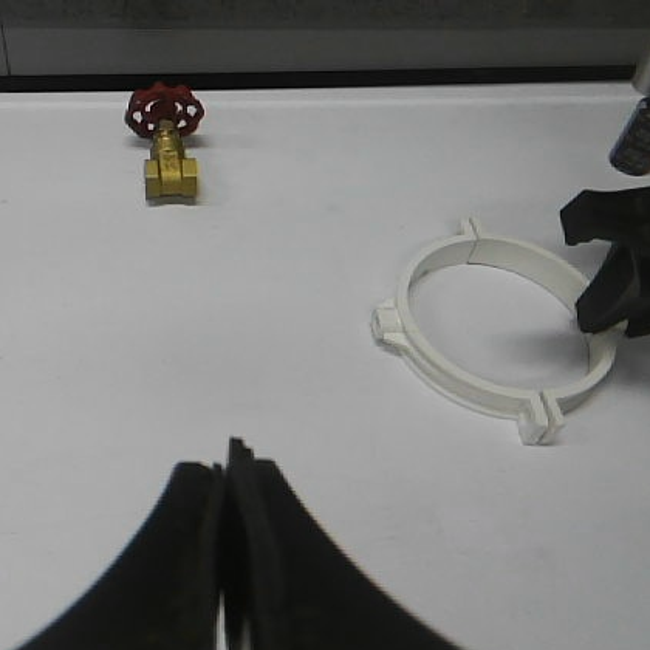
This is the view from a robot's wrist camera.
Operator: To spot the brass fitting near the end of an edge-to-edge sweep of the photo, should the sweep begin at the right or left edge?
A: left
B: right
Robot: B
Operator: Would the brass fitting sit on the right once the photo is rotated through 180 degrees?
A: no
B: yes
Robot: B
